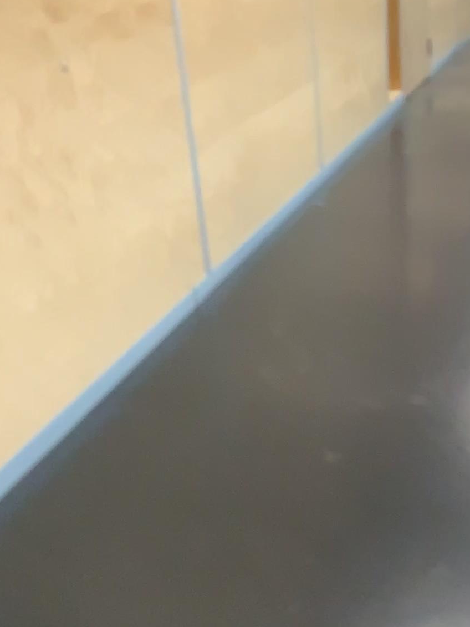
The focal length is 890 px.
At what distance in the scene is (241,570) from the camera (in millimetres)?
2103

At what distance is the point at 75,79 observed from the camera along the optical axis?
8.67 ft

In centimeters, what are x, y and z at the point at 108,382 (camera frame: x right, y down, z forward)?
(-41, 23, 296)

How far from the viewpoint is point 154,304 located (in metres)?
3.21

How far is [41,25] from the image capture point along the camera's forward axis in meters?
2.47

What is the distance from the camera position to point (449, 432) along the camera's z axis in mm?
2541

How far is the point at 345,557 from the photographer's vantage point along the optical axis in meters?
2.10

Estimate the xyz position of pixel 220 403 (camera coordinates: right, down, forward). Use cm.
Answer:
(-4, 29, 287)

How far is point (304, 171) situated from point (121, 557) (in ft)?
9.50

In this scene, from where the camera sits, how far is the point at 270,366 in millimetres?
3064

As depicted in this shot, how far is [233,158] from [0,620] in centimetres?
227

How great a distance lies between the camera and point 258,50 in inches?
155

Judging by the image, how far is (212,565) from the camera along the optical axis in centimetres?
213

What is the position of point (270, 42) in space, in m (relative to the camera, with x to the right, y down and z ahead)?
(0.16, -1.24, 4.06)

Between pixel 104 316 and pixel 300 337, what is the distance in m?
0.75
